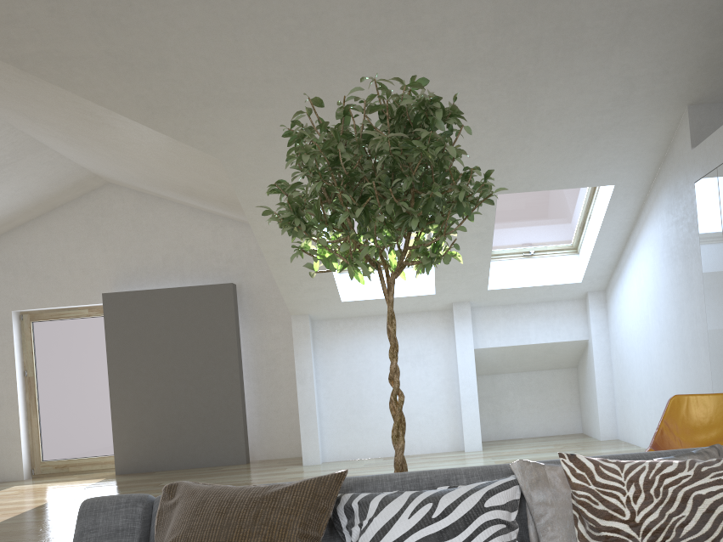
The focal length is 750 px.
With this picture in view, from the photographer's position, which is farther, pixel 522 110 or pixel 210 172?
pixel 210 172

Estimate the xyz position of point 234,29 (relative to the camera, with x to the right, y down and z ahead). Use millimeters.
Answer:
(-795, -1518, 5090)

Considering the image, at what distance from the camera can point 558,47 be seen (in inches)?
207

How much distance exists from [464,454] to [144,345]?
4.19 m

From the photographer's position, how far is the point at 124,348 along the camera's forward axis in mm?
9561

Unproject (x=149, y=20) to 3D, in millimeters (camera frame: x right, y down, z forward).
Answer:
(-1294, -1531, 5025)

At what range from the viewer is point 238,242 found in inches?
391

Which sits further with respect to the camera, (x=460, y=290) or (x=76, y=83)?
(x=460, y=290)

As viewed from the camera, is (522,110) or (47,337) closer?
(522,110)

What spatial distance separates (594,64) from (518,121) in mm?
741

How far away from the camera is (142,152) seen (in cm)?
708

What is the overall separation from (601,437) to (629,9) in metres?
4.96

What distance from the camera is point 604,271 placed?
8077 mm

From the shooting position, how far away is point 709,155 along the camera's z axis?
211 inches

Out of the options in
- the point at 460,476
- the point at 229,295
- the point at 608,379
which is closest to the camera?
the point at 460,476

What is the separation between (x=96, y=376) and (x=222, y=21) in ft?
20.9

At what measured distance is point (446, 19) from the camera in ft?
16.5

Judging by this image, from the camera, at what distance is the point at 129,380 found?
9508mm

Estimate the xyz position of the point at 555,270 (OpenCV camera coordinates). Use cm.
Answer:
(216, -1, 833)

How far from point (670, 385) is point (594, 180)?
1.94 metres

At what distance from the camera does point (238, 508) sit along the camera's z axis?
2.00 m

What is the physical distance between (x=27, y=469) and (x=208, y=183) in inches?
195

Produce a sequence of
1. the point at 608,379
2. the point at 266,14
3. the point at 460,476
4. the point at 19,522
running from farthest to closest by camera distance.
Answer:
1. the point at 608,379
2. the point at 19,522
3. the point at 266,14
4. the point at 460,476
